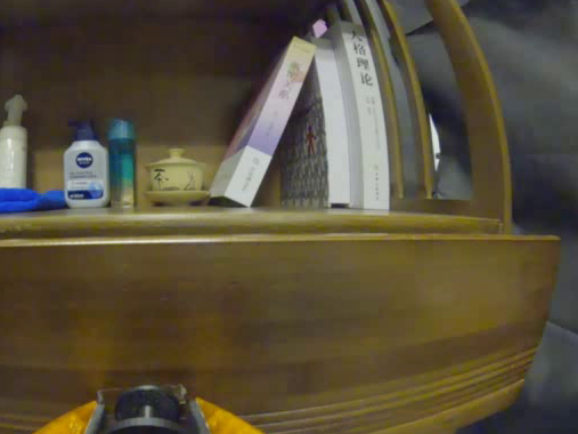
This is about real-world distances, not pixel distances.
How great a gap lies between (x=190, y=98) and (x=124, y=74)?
0.363 feet

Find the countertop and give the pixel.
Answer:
(153, 224)

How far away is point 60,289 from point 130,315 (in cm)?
3.1

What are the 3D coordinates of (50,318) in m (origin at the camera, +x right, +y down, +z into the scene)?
(-0.094, 0.047, 0.120)

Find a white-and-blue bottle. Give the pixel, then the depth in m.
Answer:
(86, 168), 0.427 m

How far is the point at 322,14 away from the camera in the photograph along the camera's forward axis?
0.527 metres

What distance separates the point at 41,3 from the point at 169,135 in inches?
12.70

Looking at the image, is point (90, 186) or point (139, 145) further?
point (139, 145)

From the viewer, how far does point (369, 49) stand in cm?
42.1

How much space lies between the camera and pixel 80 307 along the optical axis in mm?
124

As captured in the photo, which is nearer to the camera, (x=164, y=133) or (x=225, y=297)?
(x=225, y=297)

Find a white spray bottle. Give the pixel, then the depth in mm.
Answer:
[11,145], 386 mm

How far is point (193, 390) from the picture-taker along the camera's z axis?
14.0cm

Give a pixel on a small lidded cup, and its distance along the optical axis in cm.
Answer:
(174, 176), 43.5 cm

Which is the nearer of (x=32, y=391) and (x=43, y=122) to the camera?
(x=32, y=391)

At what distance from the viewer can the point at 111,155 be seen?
17.92 inches

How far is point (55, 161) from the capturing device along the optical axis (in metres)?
0.449

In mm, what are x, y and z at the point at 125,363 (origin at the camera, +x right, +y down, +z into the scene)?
(-65, 70, 130)

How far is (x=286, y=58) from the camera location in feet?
1.295

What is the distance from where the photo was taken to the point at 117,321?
130mm

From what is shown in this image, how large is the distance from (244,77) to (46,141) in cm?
32.8
